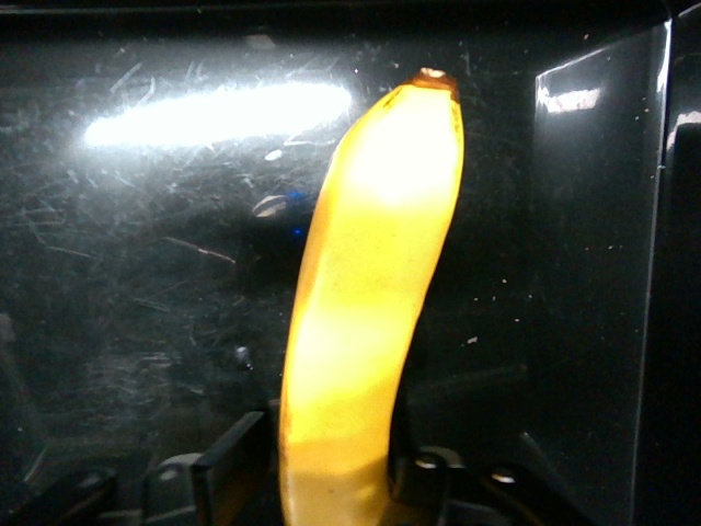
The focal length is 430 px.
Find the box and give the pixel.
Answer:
(133,274)

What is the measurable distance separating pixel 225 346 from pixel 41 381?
0.203ft

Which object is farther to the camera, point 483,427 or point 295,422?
point 483,427

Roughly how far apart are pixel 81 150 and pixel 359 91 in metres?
0.09

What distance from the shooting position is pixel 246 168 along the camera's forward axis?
13.4 cm

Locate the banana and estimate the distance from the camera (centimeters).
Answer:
(368, 318), 10.8 centimeters

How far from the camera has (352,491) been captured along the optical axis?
118mm

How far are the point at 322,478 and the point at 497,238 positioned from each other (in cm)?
9.6

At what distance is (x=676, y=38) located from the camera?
0.450 feet

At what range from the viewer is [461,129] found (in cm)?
10.9

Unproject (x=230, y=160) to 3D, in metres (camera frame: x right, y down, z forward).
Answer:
(-0.039, -0.034, 0.133)

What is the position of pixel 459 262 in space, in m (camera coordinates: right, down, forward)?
(0.037, -0.002, 0.149)

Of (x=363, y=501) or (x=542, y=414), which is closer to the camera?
(x=363, y=501)

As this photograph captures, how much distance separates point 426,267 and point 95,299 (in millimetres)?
107

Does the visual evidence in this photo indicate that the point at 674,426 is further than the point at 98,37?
Yes

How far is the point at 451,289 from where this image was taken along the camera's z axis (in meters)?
0.15

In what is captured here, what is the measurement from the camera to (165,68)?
0.411ft

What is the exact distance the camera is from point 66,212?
0.431ft

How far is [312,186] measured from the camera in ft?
0.45
